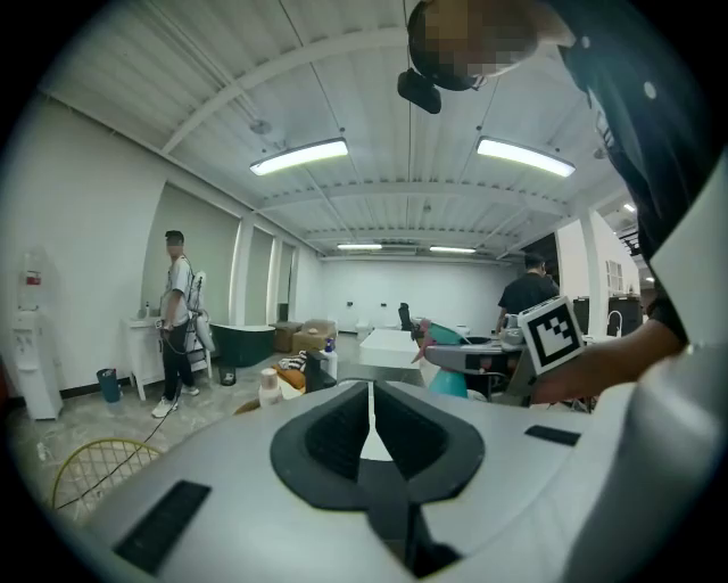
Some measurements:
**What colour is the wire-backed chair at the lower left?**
The chair is yellow.

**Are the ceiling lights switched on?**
Yes, the ceiling lights are on.

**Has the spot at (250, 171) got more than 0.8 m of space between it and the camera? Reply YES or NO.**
YES

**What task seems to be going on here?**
Collecting data with hand-held grippers

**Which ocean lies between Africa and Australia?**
The Indian Ocean lies between Africa and Australia.

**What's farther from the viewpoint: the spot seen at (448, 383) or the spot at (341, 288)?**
spot at (341, 288)

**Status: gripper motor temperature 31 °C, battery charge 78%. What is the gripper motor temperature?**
31 °C

